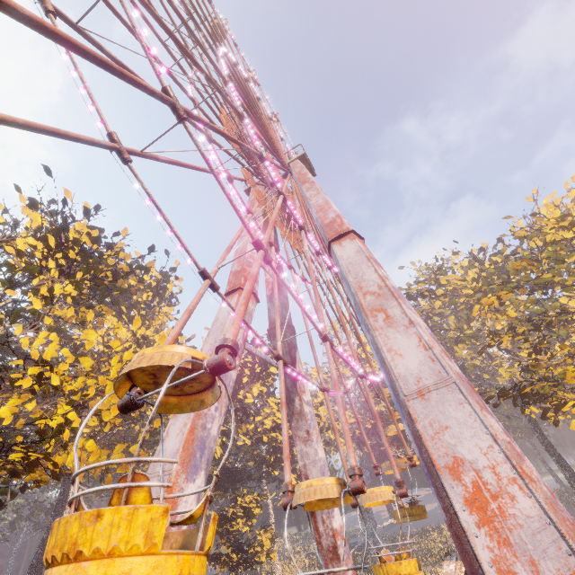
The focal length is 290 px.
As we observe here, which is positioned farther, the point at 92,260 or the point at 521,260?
the point at 521,260

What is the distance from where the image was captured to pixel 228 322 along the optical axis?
12234 mm

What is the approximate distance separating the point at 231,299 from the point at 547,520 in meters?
12.0

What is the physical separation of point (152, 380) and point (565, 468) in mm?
36798

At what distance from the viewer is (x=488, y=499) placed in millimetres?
4035

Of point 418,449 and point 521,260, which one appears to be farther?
point 521,260

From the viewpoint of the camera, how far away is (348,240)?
39.6ft

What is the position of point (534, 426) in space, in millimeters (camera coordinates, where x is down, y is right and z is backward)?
(13511, 24005, -27984)

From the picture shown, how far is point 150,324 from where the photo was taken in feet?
149

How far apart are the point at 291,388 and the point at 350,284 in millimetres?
8944

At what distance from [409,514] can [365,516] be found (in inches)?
1824

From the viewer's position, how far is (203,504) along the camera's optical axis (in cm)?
369

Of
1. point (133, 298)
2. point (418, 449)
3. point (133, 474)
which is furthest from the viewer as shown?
point (133, 298)

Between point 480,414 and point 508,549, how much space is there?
176 centimetres

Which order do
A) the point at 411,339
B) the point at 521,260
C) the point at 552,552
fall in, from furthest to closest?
1. the point at 521,260
2. the point at 411,339
3. the point at 552,552

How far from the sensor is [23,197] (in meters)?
12.1

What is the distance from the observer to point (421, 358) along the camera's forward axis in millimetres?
6211

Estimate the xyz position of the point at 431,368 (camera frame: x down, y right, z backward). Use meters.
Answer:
(1.67, 2.96, -5.91)

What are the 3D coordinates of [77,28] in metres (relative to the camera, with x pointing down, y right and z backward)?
(-7.66, -6.20, -8.50)

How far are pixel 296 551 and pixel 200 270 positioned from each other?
72.5m

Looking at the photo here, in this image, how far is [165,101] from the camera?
685 centimetres

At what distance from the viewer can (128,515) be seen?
280 centimetres

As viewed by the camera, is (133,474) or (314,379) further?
(314,379)
